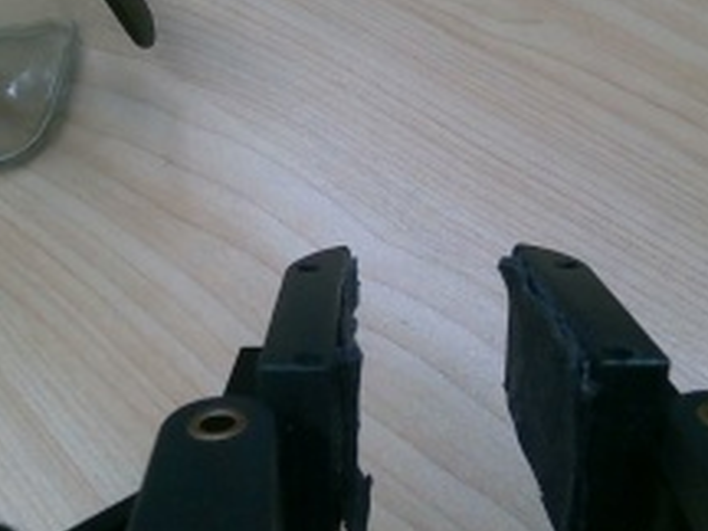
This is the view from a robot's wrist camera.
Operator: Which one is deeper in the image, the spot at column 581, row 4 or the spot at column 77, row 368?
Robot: The spot at column 581, row 4
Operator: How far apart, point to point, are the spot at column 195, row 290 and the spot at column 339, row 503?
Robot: 5.1 inches
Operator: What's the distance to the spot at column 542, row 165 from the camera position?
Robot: 8.3 inches
